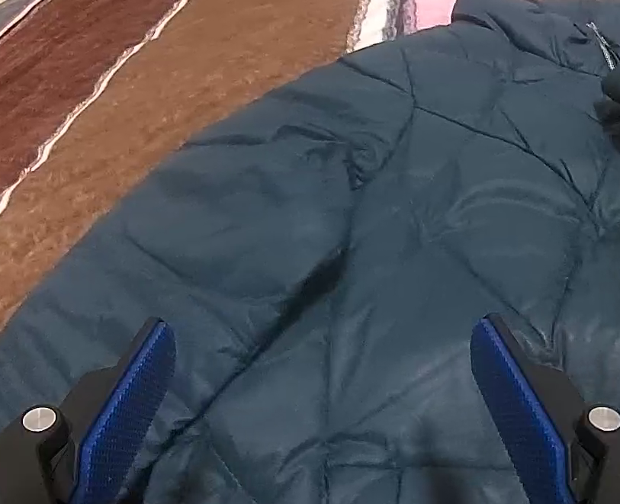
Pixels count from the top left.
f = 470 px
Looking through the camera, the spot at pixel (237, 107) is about 0.38 m away.
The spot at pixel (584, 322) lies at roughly 0.18 m from the camera.
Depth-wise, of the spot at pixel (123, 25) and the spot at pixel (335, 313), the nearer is the spot at pixel (335, 313).
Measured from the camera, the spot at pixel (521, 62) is 0.31 m away.
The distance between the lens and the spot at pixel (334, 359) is 0.19 m.
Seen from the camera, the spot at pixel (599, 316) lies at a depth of 0.18 m.
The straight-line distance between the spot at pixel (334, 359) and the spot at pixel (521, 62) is 0.27 m.
